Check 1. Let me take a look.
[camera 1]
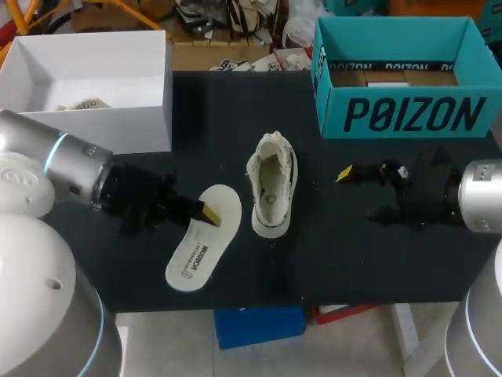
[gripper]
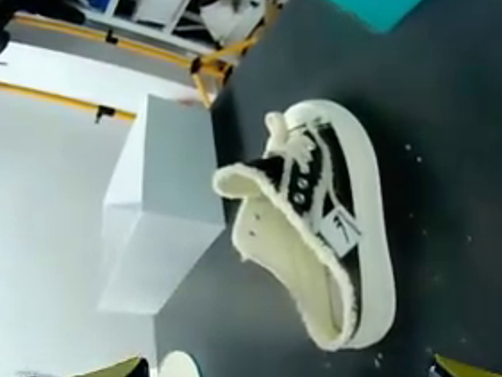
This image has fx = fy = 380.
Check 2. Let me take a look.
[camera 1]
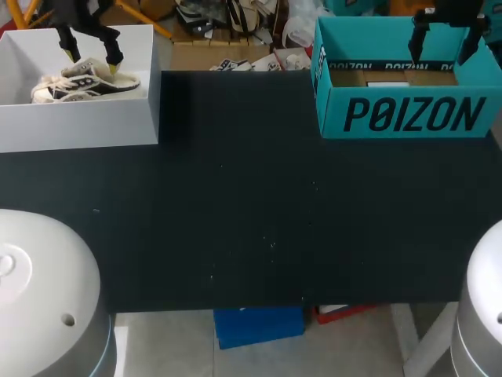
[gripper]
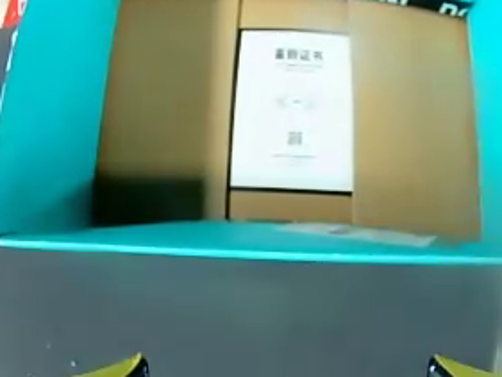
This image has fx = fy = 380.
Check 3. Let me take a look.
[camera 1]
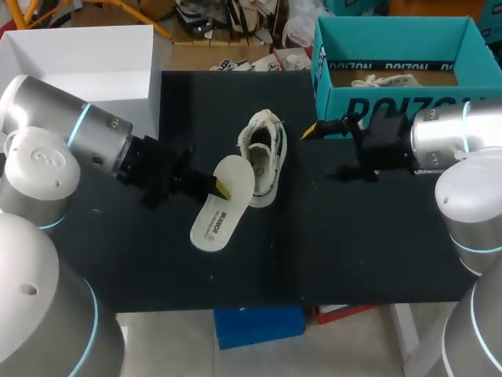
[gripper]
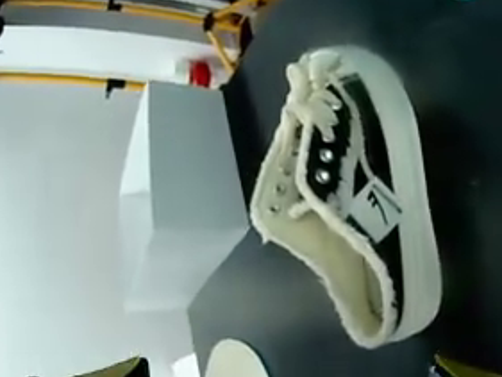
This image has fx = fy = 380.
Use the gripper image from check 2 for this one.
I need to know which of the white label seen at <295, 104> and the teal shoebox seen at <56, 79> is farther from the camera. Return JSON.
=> {"result": "white label"}
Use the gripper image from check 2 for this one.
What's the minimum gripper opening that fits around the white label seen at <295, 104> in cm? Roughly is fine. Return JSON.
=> {"result_cm": 11}
